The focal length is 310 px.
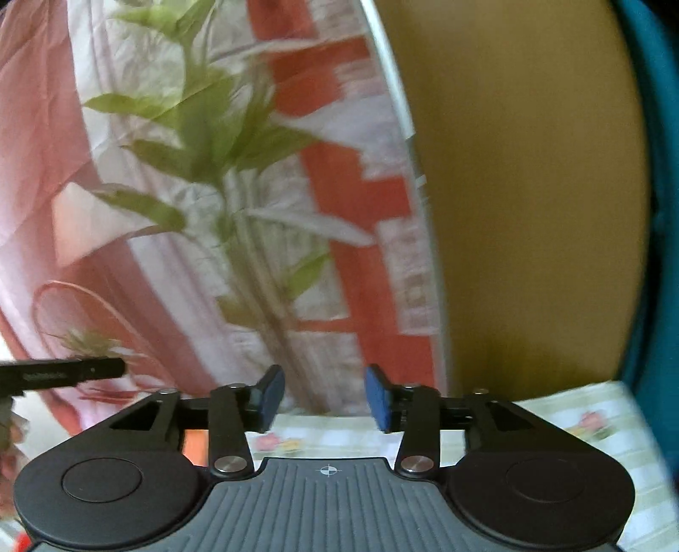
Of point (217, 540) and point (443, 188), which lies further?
point (443, 188)

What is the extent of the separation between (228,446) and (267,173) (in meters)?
0.324

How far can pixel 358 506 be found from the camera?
46mm

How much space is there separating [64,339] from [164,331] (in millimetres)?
374

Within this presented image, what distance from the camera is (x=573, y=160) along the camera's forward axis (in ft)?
0.837

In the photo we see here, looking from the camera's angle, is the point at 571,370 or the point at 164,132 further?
the point at 571,370

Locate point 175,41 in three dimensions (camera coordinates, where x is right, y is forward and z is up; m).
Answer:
(-0.179, 0.261, 0.308)

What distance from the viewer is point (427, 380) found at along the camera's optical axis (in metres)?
0.418

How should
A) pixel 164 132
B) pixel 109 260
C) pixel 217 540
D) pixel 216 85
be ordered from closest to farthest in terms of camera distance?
1. pixel 217 540
2. pixel 216 85
3. pixel 164 132
4. pixel 109 260

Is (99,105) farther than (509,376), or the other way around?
(509,376)

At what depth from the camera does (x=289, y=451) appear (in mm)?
427

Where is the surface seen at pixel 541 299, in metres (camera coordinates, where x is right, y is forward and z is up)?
(0.301, 0.359, -0.006)

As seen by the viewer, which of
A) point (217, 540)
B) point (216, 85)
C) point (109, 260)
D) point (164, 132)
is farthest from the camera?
point (109, 260)

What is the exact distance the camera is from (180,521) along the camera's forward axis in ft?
0.126

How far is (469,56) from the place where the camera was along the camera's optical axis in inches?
9.84

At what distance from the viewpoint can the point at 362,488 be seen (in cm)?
5.1

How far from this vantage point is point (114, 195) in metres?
0.378

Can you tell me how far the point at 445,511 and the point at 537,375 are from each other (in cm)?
49.9

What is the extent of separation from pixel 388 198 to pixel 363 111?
0.314ft

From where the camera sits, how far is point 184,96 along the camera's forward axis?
0.299 m

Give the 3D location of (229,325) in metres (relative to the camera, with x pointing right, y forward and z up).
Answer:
(-0.142, 0.471, -0.047)

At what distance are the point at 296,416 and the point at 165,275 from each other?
1.030 ft

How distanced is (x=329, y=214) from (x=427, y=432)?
0.304 m
